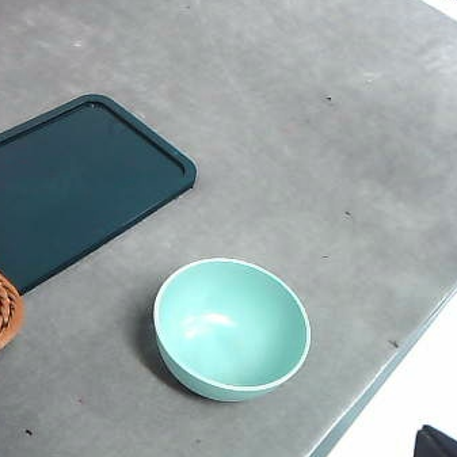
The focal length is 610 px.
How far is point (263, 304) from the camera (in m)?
0.503
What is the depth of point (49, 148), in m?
0.616
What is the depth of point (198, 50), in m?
0.783
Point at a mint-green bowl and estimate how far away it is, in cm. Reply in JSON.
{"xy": [231, 327], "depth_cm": 51.3}
